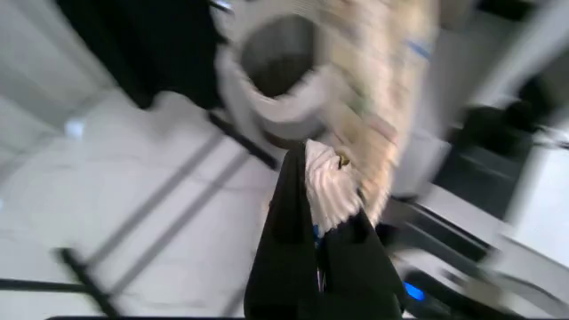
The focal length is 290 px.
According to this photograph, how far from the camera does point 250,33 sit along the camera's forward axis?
3.260 feet

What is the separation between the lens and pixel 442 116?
1129 millimetres

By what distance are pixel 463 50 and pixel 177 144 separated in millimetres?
1299

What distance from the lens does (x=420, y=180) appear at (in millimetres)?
1023

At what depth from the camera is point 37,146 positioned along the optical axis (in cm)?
120.7

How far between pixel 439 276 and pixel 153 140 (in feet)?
3.618

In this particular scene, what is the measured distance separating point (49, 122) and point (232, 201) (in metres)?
0.798

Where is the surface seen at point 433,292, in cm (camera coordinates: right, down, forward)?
(24.1, 21.1, 46.0)

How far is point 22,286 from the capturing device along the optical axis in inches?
27.82

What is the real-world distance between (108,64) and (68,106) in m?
0.741

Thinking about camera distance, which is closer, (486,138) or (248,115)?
(486,138)

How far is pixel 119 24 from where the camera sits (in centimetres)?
60.2

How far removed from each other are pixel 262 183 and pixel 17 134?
98.6 centimetres

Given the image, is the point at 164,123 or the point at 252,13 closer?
the point at 252,13

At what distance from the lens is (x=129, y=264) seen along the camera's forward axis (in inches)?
38.51

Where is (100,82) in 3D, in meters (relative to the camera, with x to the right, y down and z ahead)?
(-0.815, -0.354, 1.285)

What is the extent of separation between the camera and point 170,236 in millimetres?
1010

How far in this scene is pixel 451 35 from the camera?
131.3 cm

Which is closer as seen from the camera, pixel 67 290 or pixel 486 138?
pixel 486 138

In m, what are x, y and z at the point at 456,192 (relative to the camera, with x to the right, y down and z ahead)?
(0.309, 0.055, 0.511)

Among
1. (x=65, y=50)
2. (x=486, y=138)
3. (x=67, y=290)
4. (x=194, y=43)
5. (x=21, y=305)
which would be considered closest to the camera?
(x=486, y=138)

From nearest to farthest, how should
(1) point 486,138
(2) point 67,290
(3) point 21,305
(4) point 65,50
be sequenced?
(1) point 486,138 → (2) point 67,290 → (3) point 21,305 → (4) point 65,50

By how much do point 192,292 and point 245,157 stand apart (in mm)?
500
